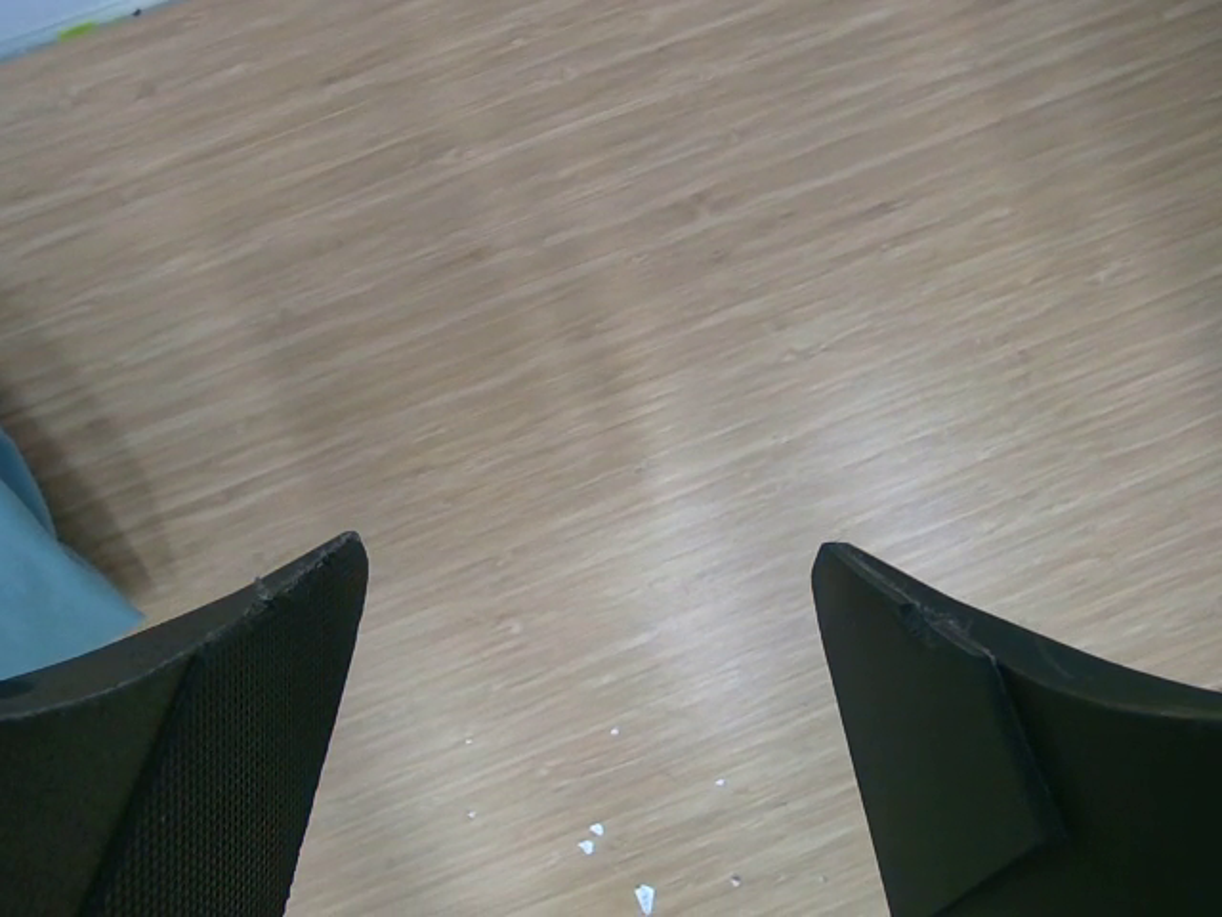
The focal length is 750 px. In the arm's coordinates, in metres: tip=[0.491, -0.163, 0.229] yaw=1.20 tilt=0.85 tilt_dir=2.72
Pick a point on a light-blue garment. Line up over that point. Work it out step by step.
Light-blue garment: at (62, 610)
Spot straight below the gripper: (576, 488)
Gap right in the image ≈ -0.206 m
Gap up in the image ≈ -0.045 m
Image right, in the arm's axes = (cos(yaw), sin(yaw)) = (cos(1.20), sin(1.20)) = (0.362, 0.932)
Image up, in the arm's axes = (-sin(yaw), cos(yaw)) = (-0.932, 0.362)
Move = gap right · image right + gap up · image up = -0.206 · (0.362, 0.932) + (-0.045) · (-0.932, 0.362) = (-0.033, -0.208) m
Target = tip + move = (0.491, -0.163) + (-0.033, -0.208) = (0.458, -0.371) m
Length of the move = √((-0.033)² + (-0.208)²) = 0.211 m
Lined up before the move (within 0.02 m)? 0.211 ≥ 0.02, so no
